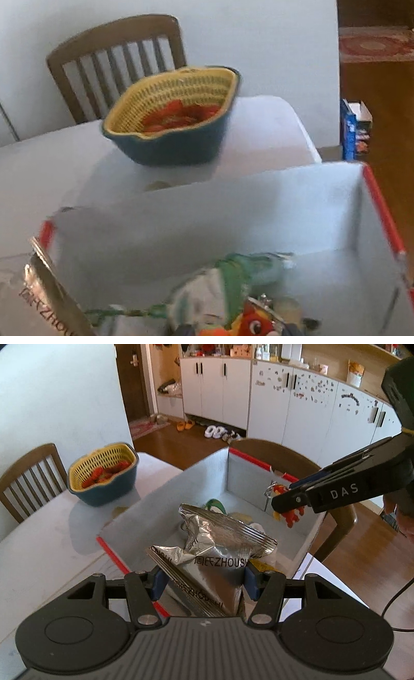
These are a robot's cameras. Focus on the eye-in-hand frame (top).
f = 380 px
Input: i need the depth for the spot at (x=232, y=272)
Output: 26.5 cm
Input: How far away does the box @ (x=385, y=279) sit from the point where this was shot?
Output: 25.7 cm
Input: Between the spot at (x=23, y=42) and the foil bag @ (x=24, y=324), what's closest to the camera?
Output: the foil bag @ (x=24, y=324)
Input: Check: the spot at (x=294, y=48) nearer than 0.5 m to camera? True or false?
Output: false
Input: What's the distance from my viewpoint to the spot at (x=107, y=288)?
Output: 38.2 cm
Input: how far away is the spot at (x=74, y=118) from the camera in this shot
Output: 132.8 cm
